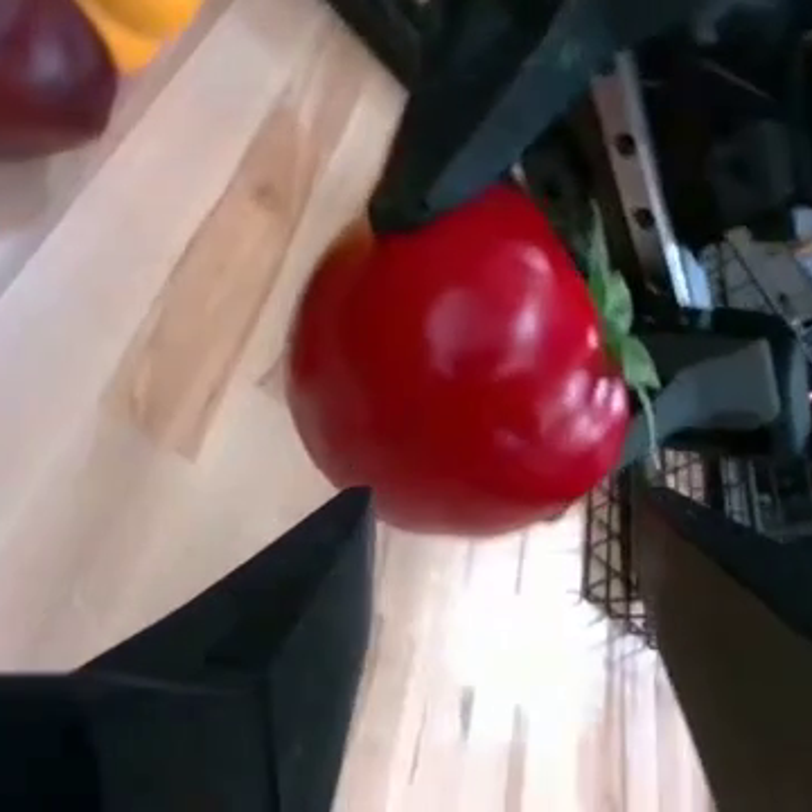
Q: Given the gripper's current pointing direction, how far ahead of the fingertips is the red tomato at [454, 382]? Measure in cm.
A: 1.6 centimetres.
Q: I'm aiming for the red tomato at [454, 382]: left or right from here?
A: Left.
